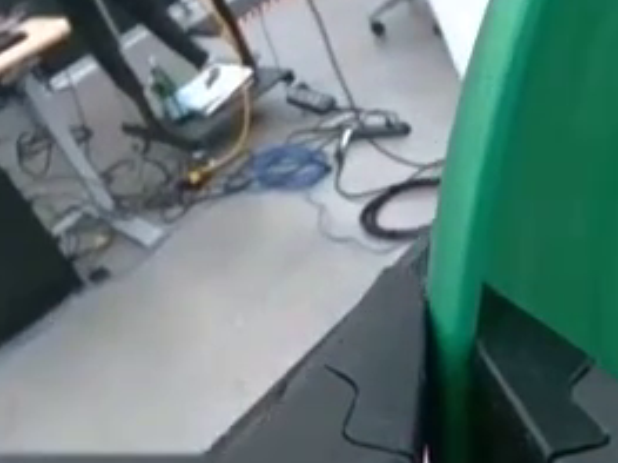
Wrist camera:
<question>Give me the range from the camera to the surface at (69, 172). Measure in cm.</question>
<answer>~302 cm</answer>
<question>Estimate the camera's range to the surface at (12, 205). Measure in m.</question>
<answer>~2.55 m</answer>
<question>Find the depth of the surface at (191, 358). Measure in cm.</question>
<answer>~222 cm</answer>
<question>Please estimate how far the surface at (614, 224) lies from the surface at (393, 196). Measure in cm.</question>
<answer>~238 cm</answer>
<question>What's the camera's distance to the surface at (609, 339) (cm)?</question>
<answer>~13 cm</answer>
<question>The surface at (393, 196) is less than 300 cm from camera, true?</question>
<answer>Yes</answer>
